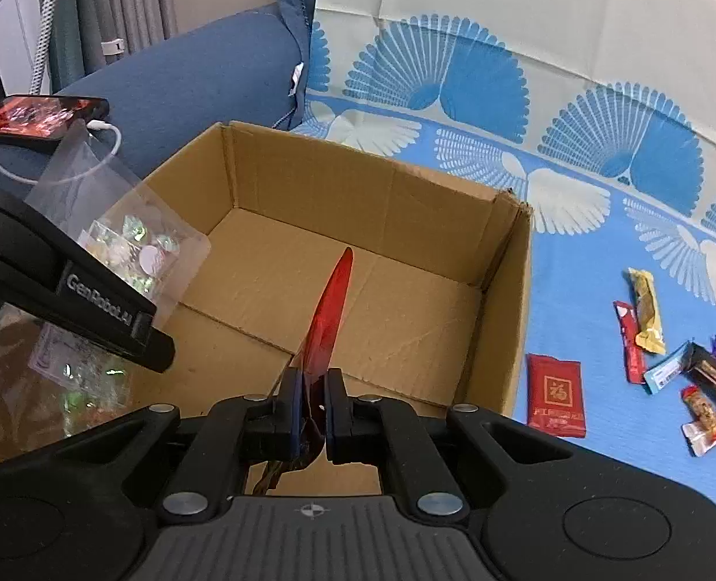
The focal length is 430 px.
(1) What distance is point (621, 424) from the camera at in inches? Leave out the unit.
Solution: 12.7
(2) Tell me how far into the scene point (384, 531) sits, measured from the camera. Give it in inches. Leave out the unit.
Solution: 2.1
(3) Estimate the camera's range to point (401, 375). Give it in inches. Leave out the unit.
Solution: 12.5
(4) Find the depth of point (520, 390). Give it in inches. Leave out the unit.
Solution: 13.6
(5) How far away from the viewer does point (232, 443) sit in inches? Leave out the unit.
Solution: 2.9
